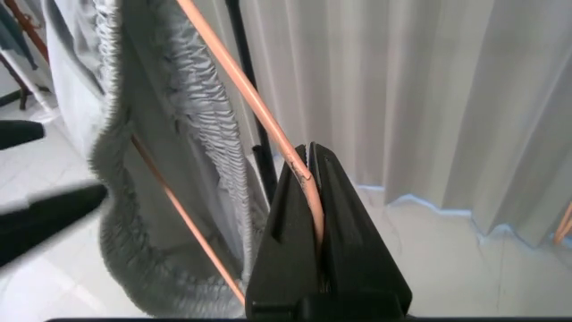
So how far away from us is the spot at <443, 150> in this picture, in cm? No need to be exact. 116 cm
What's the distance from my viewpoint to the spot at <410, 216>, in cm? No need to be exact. 136 cm
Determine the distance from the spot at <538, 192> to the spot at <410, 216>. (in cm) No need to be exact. 48 cm
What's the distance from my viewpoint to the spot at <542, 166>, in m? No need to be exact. 0.97 m
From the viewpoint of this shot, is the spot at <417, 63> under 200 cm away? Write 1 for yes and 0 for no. 1
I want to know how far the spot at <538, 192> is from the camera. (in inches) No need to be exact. 41 in
